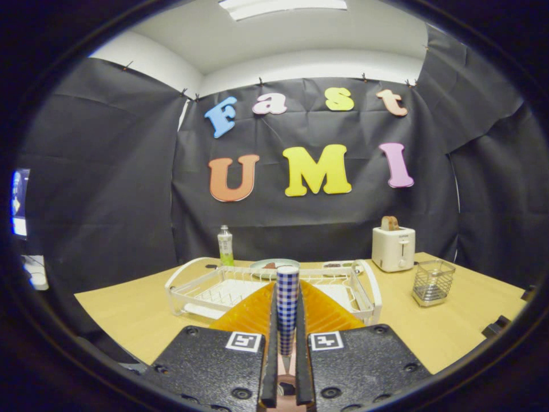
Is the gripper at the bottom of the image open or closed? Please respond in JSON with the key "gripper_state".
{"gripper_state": "closed"}
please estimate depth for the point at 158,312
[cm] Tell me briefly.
Estimated at 29.2 centimeters.
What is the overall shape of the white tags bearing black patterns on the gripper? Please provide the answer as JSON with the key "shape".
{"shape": "square"}
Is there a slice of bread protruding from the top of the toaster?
Yes, a slice of bread is protruding from the top of the toaster.
